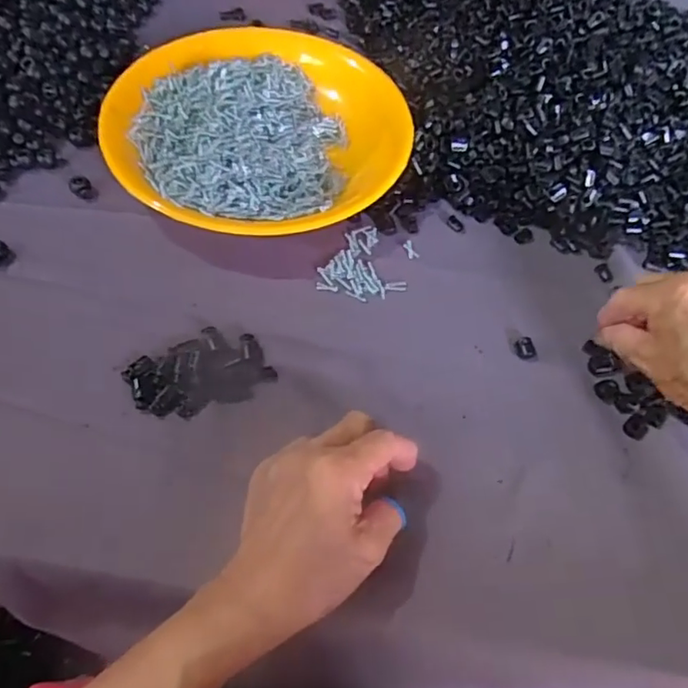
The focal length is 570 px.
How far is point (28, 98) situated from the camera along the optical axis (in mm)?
474

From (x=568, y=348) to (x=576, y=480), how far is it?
9.5 centimetres

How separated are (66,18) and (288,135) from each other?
25.6 cm

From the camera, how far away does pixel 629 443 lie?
37.9cm

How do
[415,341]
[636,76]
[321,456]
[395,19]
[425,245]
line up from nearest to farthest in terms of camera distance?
[321,456] < [415,341] < [425,245] < [636,76] < [395,19]

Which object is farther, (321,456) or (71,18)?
(71,18)

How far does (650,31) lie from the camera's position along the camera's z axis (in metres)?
0.528

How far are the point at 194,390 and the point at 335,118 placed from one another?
0.282 metres

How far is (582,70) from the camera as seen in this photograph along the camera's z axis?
50.5 centimetres

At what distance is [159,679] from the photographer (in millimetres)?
255

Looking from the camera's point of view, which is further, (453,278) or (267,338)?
(453,278)

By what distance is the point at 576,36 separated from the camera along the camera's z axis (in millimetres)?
517

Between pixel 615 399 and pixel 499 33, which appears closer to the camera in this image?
pixel 615 399

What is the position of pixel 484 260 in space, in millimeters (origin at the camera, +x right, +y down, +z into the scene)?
(113, -67, 456)

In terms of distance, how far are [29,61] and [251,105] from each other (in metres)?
0.204

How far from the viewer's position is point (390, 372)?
0.393 meters

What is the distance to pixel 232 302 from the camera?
409 millimetres

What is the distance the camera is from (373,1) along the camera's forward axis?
61.5 cm

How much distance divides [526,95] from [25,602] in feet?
1.766

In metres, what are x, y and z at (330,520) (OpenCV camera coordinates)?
(-0.007, 0.088, 0.283)

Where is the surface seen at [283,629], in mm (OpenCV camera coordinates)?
(-29, 138, 274)

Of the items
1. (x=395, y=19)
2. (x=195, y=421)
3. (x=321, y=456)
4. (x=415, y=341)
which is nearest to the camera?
(x=321, y=456)

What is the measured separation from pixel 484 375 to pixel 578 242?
153 millimetres
